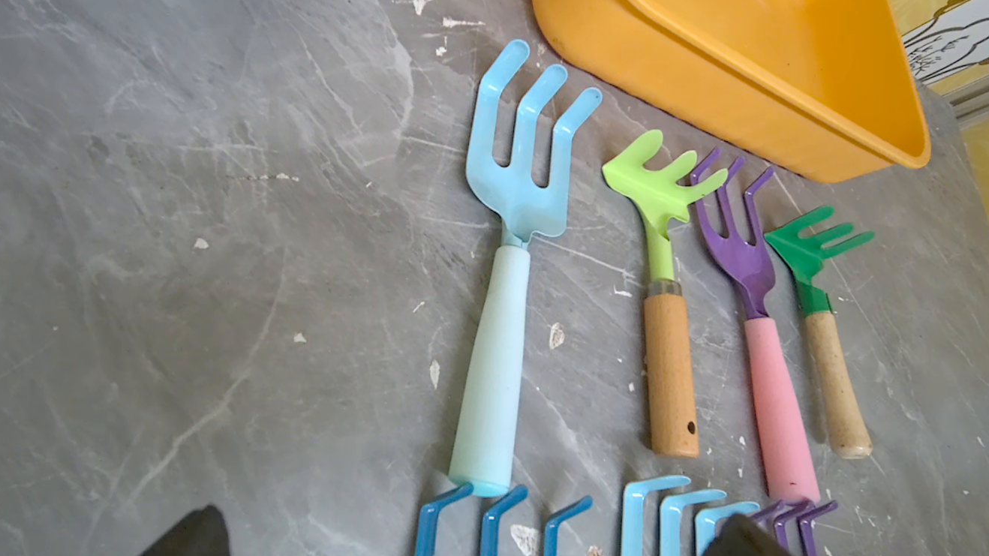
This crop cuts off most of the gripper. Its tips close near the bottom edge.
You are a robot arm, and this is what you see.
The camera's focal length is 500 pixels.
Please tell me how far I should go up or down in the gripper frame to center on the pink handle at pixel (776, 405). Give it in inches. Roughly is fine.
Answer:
Down by 5 inches
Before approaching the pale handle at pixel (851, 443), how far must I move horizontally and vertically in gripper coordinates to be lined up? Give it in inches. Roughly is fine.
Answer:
Right by 10 inches and down by 6 inches
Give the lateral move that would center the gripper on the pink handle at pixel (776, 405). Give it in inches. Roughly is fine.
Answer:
Right by 8 inches
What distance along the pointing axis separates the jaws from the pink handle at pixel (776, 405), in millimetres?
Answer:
Around 168 millimetres
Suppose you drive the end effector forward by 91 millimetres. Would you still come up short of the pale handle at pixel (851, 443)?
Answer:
Yep
